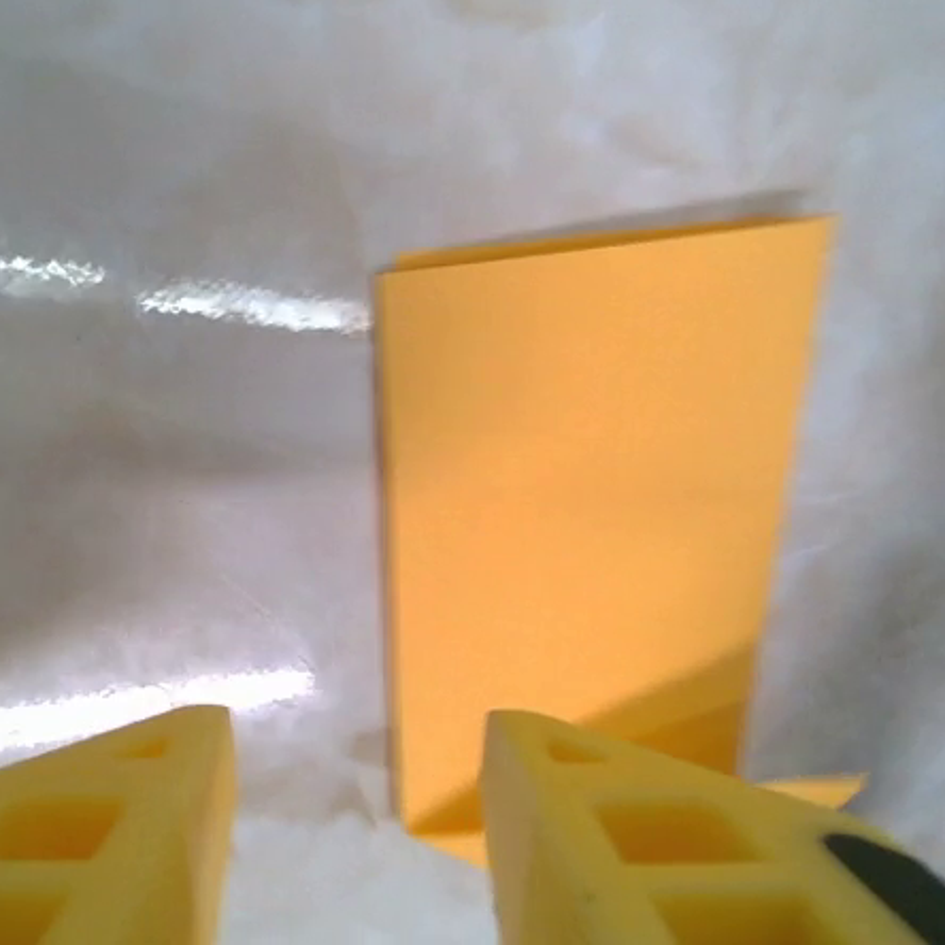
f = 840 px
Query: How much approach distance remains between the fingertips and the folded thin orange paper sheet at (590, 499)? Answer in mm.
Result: around 58 mm
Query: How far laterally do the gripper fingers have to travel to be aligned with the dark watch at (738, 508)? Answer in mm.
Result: I can't tell, because I don't see any dark watch.
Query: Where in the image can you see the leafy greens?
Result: The camera can't see the leafy greens from here.
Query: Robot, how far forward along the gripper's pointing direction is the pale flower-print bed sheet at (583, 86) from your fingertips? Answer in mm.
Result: No pale flower-print bed sheet in view, so I can't say.
